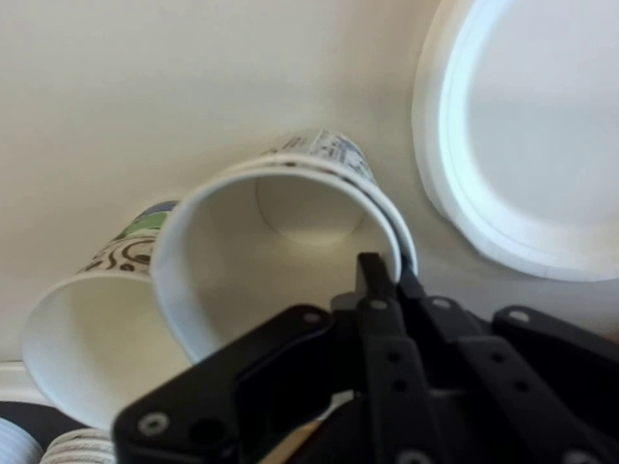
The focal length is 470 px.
Work out which of pixel x=224, y=76 and the inner cup at pixel x=240, y=258 is closer to the camera. Reply in plain English.
Answer:
The inner cup at pixel x=240, y=258, by the look of it.
How far into the scene is pixel x=570, y=57, counting from the camera? Reply in plain English.
Answer:
25.6 centimeters or so.
Find which of pixel x=235, y=431 and pixel x=106, y=122 lies farther from the camera. Reply in plain English.
Answer:
Pixel x=106, y=122 is the more distant one.
Is pixel x=385, y=327 nearer to the camera than pixel x=137, y=89, or the other way round? Reply in plain English.
Answer:
Pixel x=385, y=327, it seems.
Looking at this photo, what's the depth of pixel x=616, y=310? Reply in plain English.
Answer:
It's 33.4 centimeters away.
Please give distance of the inner cup at pixel x=240, y=258 from pixel x=385, y=327. Reply in plain English.
Answer:
It's about 11.5 centimeters.
I'm wondering how far pixel x=224, y=76 is from pixel x=137, y=89. Reply in plain English.
Answer:
I'd say 4.8 centimeters.
